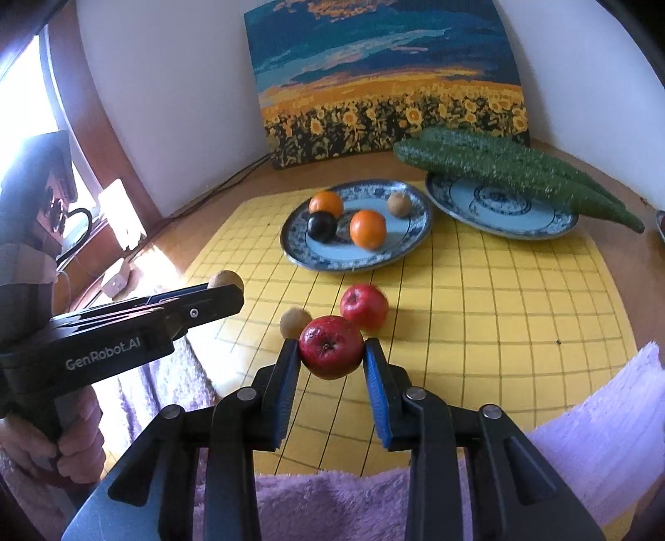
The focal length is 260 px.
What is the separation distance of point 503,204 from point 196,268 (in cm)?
35.7

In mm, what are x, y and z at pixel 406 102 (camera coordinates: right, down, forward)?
(123, -295, 340)

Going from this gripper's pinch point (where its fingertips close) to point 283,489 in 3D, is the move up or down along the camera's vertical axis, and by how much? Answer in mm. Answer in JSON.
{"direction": "down", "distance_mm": 64}

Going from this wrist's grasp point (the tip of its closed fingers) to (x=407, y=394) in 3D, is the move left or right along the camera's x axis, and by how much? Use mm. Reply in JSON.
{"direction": "right", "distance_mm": 24}

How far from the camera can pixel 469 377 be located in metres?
0.126

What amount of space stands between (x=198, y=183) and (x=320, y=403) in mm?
550

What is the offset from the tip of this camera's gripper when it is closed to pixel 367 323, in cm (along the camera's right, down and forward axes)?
(1.9, -1.0, 2.1)

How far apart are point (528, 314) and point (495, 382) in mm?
57

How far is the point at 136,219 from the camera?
1.378 ft

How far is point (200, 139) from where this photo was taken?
0.442 meters

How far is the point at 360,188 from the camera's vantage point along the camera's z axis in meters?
0.284

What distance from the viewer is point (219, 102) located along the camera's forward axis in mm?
411

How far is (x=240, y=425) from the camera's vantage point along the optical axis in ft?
0.201

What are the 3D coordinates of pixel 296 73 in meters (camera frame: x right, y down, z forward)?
(-0.066, -0.374, 0.350)

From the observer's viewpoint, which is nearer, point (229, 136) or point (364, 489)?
point (364, 489)

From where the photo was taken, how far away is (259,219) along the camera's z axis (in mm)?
318

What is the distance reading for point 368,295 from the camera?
152 millimetres

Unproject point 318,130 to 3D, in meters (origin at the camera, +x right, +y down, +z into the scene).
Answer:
(-0.025, -0.264, 0.401)

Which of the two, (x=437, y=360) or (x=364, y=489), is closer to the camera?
(x=364, y=489)

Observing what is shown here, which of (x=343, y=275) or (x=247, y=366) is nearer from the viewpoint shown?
(x=247, y=366)

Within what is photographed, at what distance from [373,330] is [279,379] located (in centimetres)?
8.4

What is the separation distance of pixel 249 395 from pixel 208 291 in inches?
3.06

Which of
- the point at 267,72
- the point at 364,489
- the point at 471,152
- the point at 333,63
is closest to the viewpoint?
the point at 364,489

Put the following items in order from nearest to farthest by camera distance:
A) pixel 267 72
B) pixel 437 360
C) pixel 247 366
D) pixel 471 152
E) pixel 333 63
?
pixel 437 360
pixel 247 366
pixel 471 152
pixel 333 63
pixel 267 72

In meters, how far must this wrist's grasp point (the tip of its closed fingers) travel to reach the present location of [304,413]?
0.048

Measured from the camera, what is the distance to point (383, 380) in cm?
8.4

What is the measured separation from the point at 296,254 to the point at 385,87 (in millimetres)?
340
